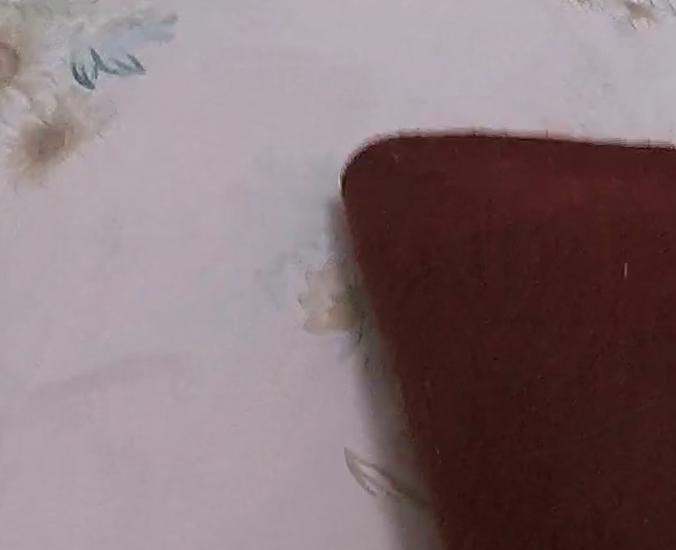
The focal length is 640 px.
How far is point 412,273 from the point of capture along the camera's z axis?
0.722 feet

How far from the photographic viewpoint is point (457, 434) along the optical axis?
18.6 centimetres

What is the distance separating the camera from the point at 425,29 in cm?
36.9

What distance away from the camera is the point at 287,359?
0.235 meters

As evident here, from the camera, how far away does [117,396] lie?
225mm

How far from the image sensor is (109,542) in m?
0.193

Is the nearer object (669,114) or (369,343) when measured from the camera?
(369,343)

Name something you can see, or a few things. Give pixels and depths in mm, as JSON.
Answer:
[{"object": "bed", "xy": [107, 356], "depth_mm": 235}]

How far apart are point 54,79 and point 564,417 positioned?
32.6 cm

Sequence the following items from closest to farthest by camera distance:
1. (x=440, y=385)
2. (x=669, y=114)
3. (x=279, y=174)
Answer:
(x=440, y=385)
(x=279, y=174)
(x=669, y=114)

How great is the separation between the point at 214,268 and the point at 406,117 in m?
0.127

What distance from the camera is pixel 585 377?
180 mm

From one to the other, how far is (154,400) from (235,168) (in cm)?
11.6

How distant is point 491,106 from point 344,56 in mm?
86

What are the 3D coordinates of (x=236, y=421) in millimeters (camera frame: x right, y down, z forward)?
(-37, 50, 220)

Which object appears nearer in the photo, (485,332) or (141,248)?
(485,332)

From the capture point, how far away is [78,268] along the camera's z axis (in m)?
0.258

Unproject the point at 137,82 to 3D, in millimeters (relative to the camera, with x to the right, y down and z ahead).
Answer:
(-111, -110, 330)
